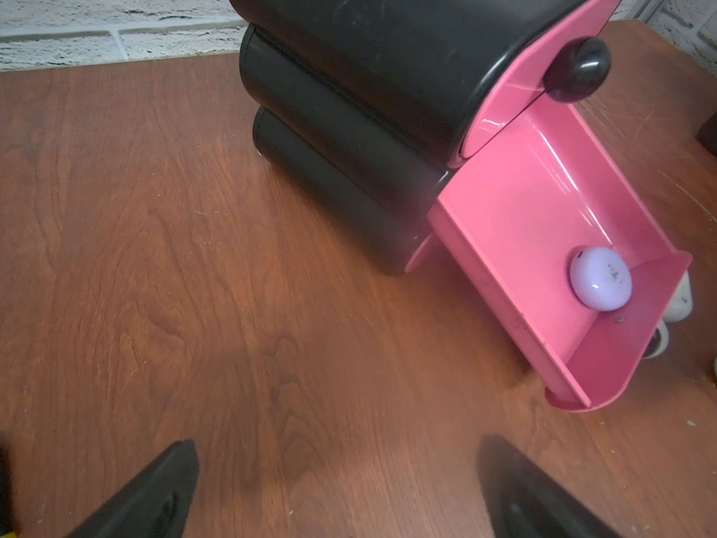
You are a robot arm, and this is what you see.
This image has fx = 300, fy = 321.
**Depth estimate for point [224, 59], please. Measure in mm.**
407 mm

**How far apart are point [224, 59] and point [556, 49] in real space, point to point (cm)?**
40.7 cm

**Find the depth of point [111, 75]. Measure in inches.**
14.5 in

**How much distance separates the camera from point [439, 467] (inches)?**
8.6 in

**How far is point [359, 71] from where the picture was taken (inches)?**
6.6 in

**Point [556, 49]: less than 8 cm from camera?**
nope

